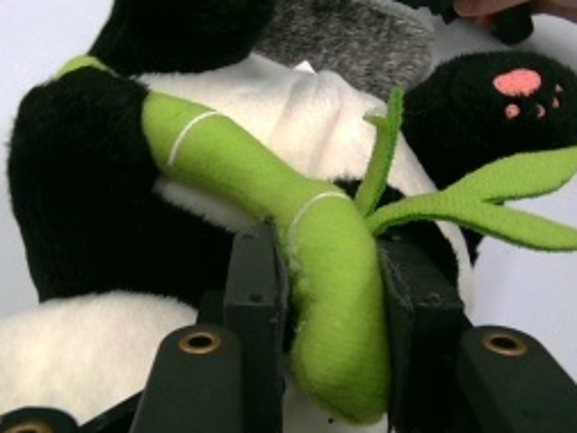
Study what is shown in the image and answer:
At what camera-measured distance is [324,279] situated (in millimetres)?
90

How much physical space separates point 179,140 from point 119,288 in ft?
0.142

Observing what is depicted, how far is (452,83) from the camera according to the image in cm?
15.9

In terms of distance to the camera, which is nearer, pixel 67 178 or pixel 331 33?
pixel 67 178

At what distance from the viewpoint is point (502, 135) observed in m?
0.151

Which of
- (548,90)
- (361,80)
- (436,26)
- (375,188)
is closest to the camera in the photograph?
(375,188)

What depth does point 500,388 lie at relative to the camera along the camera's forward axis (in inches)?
2.39

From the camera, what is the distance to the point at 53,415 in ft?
0.192

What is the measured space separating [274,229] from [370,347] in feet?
0.103

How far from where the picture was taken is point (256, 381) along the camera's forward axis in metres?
0.075

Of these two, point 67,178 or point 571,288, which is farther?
point 571,288

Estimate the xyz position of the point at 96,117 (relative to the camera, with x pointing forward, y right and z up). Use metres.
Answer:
(0.126, -0.049, 0.025)

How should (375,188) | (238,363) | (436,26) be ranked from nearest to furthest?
1. (238,363)
2. (375,188)
3. (436,26)

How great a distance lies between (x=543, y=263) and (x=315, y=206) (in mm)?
220

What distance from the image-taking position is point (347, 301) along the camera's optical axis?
0.087 m

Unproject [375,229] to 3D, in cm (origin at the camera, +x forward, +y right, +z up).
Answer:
(10.2, 1.8, -0.3)

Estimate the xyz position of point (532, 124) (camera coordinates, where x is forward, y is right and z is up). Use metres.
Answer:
(0.148, 0.072, 0.027)

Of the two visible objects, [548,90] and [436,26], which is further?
[436,26]

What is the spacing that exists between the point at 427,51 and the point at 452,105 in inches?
4.75

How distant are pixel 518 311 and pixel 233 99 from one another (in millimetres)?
185

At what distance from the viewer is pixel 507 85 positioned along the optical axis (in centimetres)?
15.2

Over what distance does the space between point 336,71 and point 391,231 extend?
17.6cm

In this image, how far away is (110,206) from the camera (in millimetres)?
132
